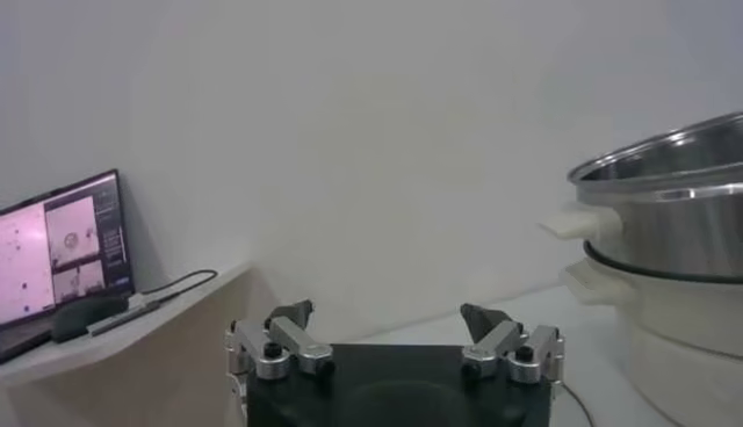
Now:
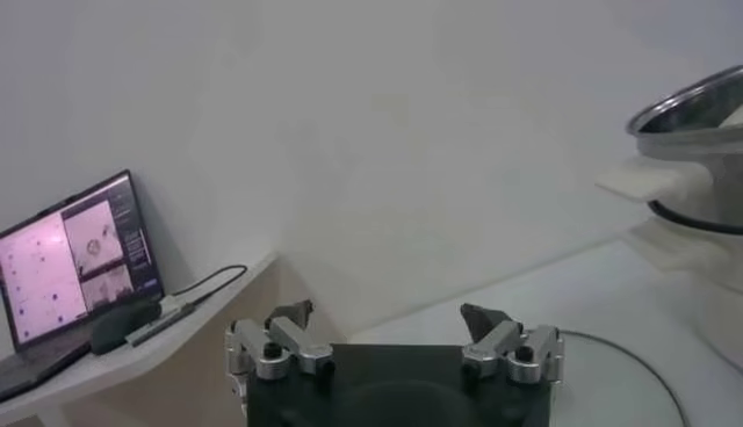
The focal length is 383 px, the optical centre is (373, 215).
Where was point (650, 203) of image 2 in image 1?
[584, 244]
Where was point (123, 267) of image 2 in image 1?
[98, 263]
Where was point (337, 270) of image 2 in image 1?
[306, 286]
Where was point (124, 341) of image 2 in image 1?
[85, 331]
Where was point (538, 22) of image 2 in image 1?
[511, 74]
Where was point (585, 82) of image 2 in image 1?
[551, 132]
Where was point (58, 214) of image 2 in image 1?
[41, 204]
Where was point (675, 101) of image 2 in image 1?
[613, 158]
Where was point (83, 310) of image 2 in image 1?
[50, 302]
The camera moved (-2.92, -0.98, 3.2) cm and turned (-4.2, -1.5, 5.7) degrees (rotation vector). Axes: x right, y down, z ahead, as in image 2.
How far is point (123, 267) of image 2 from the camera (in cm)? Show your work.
Match in image 1: (98, 263)
Lens distortion: small
Without the rotation = (98, 263) rotated by (4.2, 1.5, -5.7) degrees = (120, 260)
Shift in y = 260 − 267 = -7 px, too small to triangulate
Depth by eye ≈ 70.8 cm
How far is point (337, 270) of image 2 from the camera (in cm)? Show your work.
Match in image 1: (306, 286)
Lens distortion: small
Without the rotation = (306, 286) rotated by (4.2, 1.5, -5.7) degrees = (323, 263)
Shift in x = 323 − 337 = -14 px
Pixels from centre = 323 − 373 = -50 px
Depth = (focal length × move right − pixels from centre × move ahead) ÷ shift = (383 × (-2.92) − (-50) × 3.2) ÷ (-14) = (-1118.36 − (-160)) ÷ (-14) = -958.36 ÷ (-14) = 68.5 cm
